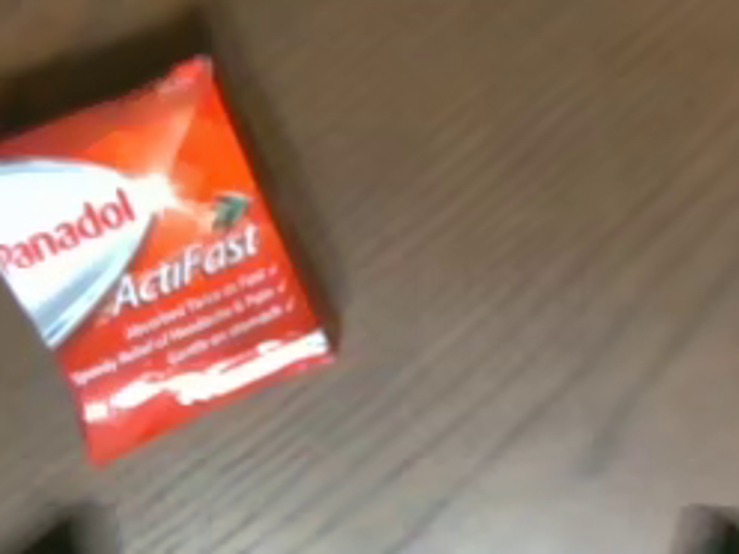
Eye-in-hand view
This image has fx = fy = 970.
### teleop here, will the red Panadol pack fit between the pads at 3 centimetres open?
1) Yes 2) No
2

